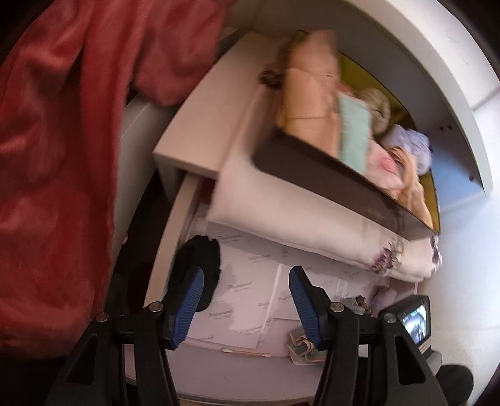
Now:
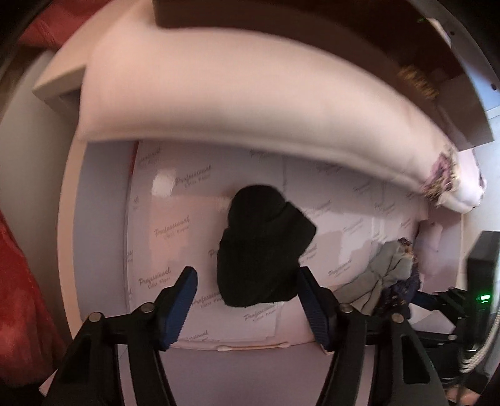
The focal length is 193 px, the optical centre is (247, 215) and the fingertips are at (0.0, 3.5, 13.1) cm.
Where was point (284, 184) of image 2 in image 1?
[284, 252]
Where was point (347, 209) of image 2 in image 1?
[323, 272]
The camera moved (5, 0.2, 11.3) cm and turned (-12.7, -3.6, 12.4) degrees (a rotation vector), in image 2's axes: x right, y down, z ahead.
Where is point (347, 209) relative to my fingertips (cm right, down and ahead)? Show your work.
Same point in image 1: (323, 272)
Lens distortion: too large to triangulate
Depth by eye ≈ 20.9 cm
Right of the camera ≈ 12.0 cm
Down from the camera ≈ -0.7 cm
From the fingertips = (right, down, depth) − fingertips = (12.0, -0.7, 20.9) − (0.0, 3.5, 13.1) = (12.0, -4.2, 7.8) cm
Is that point where the fingertips would close? no
